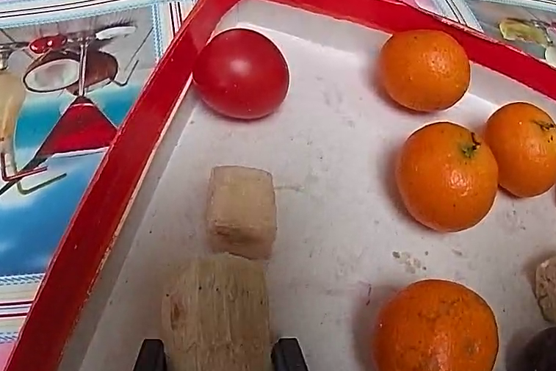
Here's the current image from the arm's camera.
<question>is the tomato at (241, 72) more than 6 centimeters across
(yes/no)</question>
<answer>no</answer>
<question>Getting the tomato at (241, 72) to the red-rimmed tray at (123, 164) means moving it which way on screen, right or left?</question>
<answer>left</answer>
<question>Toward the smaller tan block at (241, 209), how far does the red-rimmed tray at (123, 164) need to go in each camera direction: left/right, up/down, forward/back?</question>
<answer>right: 3.3 centimeters, then down: 1.4 centimeters, then back: 0.6 centimeters</answer>
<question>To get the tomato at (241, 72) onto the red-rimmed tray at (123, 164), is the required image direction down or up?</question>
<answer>down</answer>
